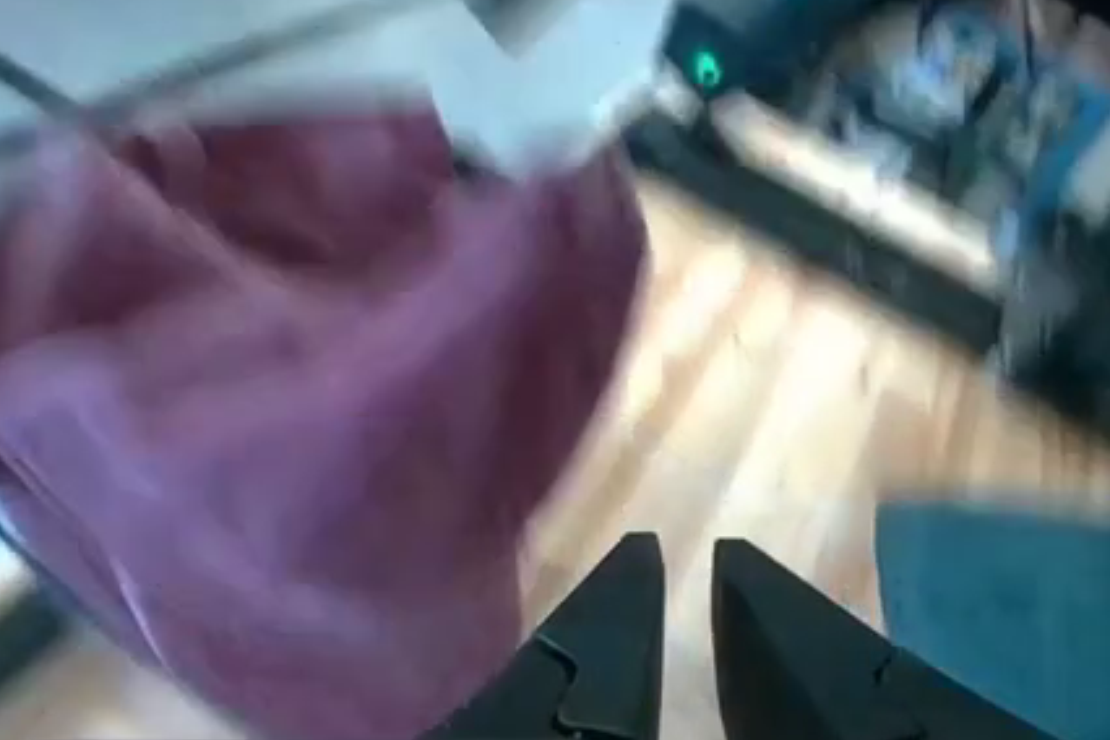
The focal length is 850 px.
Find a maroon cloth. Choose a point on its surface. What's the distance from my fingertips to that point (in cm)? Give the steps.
Where the fingertips would meet: at (704, 582), depth ≈ 11.0 cm
Maroon cloth: at (251, 363), depth ≈ 21.0 cm
Ahead = object depth − fingertip depth = 21.0 − 11.0 = 10.0 cm
Right of the fingertips ≈ -10.4 cm
Down from the fingertips ≈ -3.7 cm
Distance = √(ahead² + right² + down²) = √(10.0² + (-10.4)² + (-3.7)²) = 14.9 cm
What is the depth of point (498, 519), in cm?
24.4
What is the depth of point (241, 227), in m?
0.261
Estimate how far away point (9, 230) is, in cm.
20.8
